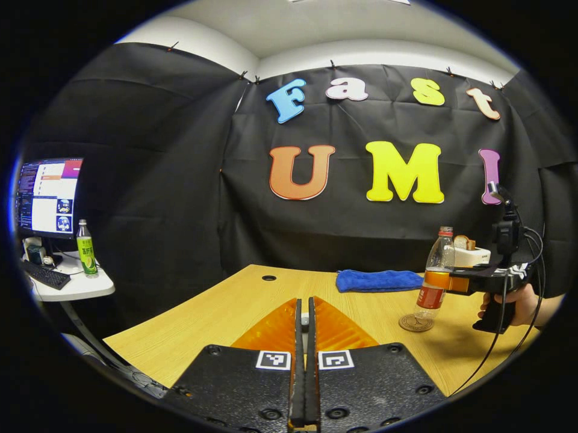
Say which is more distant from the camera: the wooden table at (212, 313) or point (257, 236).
Point (257, 236)

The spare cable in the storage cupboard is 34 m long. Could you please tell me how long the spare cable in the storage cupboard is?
34 m.

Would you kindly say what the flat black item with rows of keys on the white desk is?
A computer keyboard.

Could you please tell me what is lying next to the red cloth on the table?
The cloth is blue, not red.

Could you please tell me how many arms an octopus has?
An octopus has eight arms.

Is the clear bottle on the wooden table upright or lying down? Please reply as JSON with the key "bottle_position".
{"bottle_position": "upright"}

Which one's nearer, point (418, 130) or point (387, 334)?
Point (387, 334)

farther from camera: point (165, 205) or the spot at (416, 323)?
Point (165, 205)

